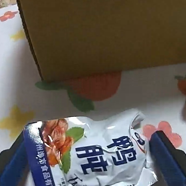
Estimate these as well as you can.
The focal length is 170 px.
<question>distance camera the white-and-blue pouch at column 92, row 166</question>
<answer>3.6 inches</answer>
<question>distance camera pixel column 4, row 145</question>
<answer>4.5 inches</answer>
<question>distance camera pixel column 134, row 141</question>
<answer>4.1 inches</answer>
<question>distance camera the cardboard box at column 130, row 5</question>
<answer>3.8 inches</answer>
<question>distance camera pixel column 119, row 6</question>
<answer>3.8 inches</answer>
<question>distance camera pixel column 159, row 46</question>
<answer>5.4 inches</answer>
